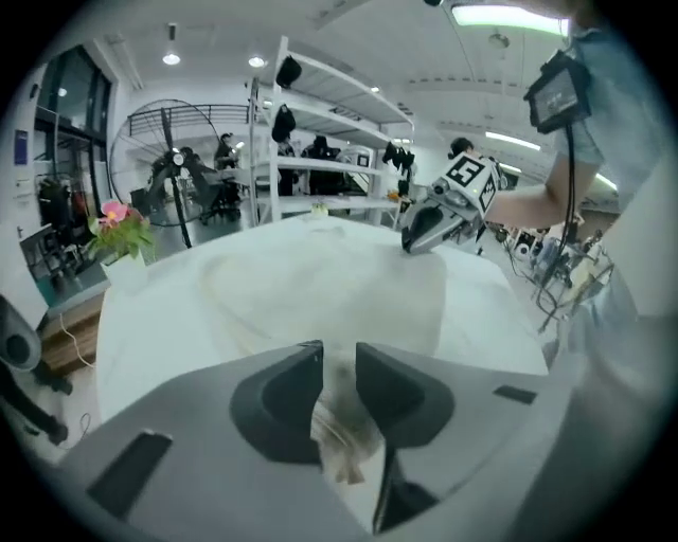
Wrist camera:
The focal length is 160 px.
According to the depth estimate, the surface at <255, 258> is 29.5 centimetres from the camera.
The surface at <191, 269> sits 23.9 centimetres from the camera.
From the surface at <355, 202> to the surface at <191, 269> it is 177.6 centimetres.
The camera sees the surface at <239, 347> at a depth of 13.6 centimetres.
